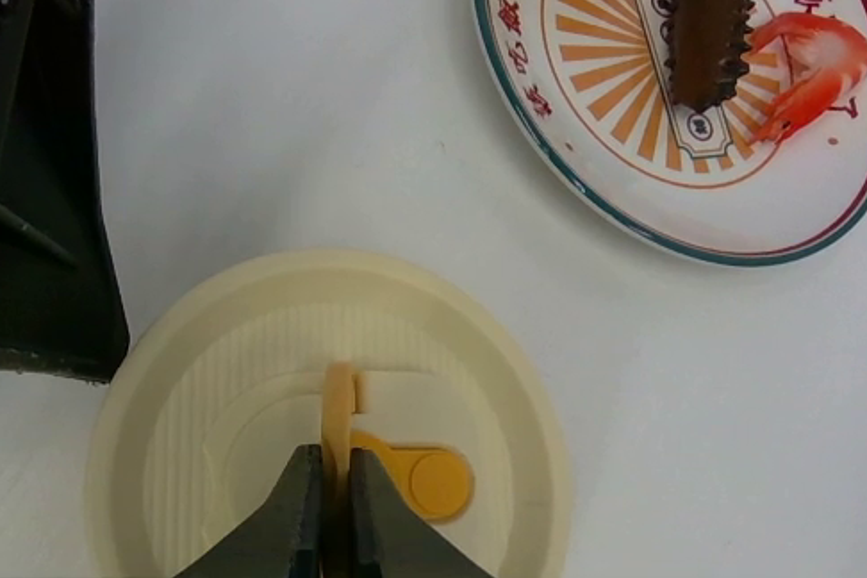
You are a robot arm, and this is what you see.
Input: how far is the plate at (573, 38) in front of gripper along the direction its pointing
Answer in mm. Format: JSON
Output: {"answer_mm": 199}
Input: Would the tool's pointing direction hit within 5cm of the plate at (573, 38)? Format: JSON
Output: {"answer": false}
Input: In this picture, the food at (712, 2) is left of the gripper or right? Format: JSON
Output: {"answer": "right"}
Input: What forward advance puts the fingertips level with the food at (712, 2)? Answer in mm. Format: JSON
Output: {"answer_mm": 206}
